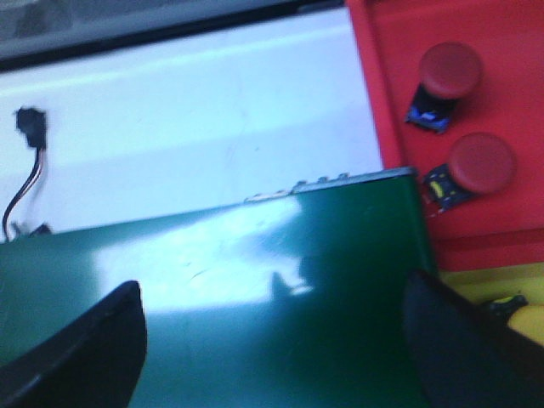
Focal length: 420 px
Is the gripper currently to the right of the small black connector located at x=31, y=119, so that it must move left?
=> yep
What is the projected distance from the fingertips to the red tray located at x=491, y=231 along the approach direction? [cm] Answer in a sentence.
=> The forward distance from the fingertips along the tool axis to the red tray located at x=491, y=231 is 18.1 cm.
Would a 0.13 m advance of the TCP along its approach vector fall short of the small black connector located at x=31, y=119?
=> yep
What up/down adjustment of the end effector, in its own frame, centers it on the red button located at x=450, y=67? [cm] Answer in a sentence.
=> For the arm to point straight at the red button located at x=450, y=67, its up/down shift in gripper coordinates is 5.3 cm up.
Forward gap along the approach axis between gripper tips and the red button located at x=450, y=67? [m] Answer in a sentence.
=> Measured along the approach axis, the fingertips are short of the red button located at x=450, y=67 by 0.176 m.
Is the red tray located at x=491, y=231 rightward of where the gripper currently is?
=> yep
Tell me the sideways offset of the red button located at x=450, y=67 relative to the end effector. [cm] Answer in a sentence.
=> Laterally, the red button located at x=450, y=67 lies away from the gripper tips by 11.3 cm to the right.
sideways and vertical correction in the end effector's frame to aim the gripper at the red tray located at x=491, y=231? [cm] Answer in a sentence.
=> To center the red tray located at x=491, y=231 on the tool axis, the gripper moves 16.3 cm to the right and 6.4 cm down.
